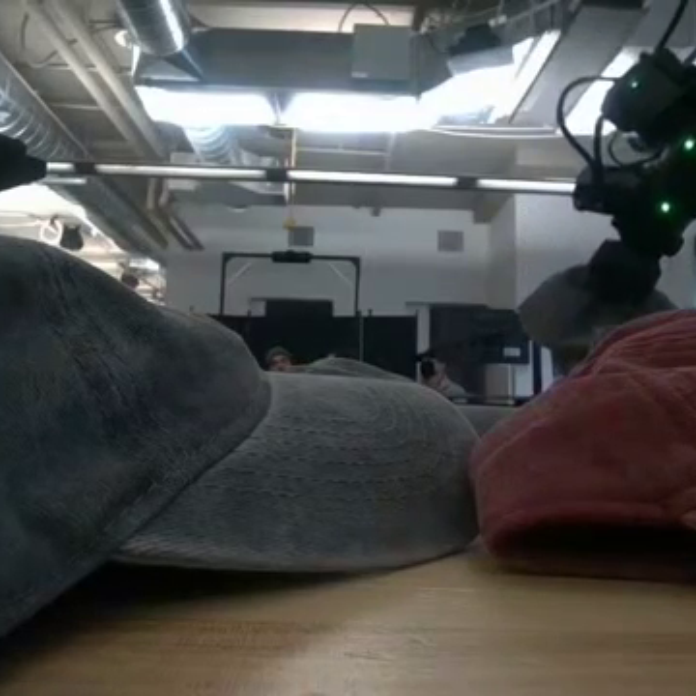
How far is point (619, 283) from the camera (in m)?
0.581
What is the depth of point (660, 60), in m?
0.581
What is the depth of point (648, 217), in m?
0.596
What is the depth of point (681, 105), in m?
0.553
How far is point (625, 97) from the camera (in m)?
0.588
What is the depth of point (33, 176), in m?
0.400
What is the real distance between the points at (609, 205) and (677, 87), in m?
0.112
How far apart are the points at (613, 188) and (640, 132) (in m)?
0.054
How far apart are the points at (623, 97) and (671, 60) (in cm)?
4.9
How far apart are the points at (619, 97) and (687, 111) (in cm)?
6.7
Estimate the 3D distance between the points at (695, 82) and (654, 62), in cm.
5.8
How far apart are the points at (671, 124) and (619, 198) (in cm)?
7.5
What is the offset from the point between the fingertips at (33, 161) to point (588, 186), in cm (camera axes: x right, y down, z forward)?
42.0, -3.9, 21.1
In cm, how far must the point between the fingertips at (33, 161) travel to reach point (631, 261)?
49.3
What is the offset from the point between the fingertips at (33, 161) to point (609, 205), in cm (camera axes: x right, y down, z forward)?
44.4, -2.2, 22.0
